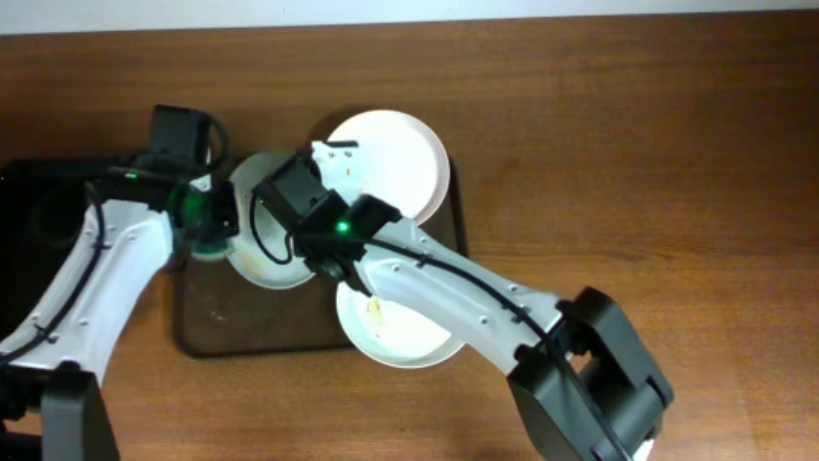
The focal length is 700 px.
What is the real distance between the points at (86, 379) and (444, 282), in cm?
26.6
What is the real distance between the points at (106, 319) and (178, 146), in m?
0.217
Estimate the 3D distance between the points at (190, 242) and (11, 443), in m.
0.343
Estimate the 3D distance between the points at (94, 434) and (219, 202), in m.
0.375
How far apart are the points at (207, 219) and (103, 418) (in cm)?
32.6
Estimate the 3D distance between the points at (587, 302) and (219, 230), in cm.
43.3
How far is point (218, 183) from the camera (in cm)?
78.5
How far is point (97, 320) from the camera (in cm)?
48.6
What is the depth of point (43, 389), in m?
0.462
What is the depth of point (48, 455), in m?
0.438
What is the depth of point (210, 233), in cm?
78.3
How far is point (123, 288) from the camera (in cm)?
52.7
